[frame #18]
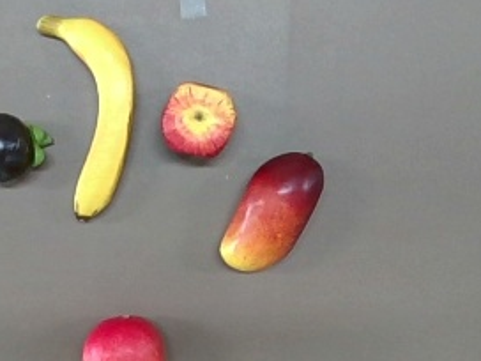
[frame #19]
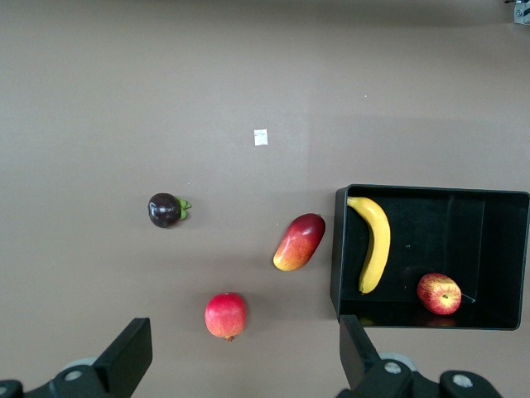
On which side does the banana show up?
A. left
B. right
B
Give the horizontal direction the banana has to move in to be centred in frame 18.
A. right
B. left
A
